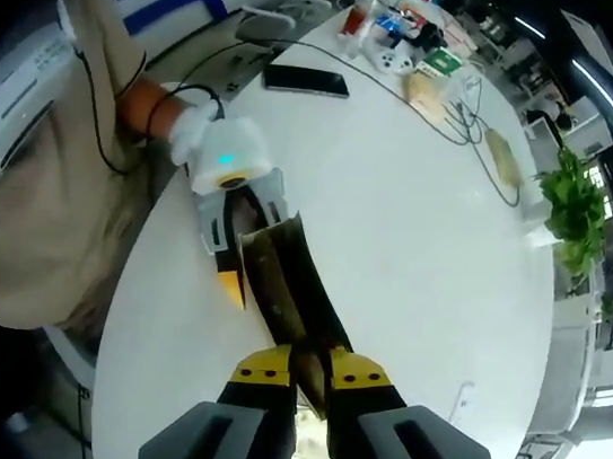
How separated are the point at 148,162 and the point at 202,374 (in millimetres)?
362

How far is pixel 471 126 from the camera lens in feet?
1.872

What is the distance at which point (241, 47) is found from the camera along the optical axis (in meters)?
1.402

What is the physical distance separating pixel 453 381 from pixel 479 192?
1.422ft

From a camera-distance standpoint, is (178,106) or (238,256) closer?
(238,256)

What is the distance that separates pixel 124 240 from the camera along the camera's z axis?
270mm

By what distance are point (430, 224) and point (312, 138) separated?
0.249 m

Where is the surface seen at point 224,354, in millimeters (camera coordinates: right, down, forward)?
(-95, 142, 235)

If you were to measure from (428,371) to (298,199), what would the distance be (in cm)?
33.7

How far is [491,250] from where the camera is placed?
42.5cm

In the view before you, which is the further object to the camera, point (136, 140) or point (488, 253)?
point (488, 253)

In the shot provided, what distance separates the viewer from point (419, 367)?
0.969 feet

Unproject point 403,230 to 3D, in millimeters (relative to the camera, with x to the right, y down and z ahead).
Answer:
(153, 2, 357)

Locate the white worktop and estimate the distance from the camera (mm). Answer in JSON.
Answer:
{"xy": [422, 239], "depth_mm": 365}

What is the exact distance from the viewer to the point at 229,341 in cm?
24.2

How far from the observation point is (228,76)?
128.7cm

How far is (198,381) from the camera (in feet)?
0.705

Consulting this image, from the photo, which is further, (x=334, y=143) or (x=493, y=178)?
(x=493, y=178)
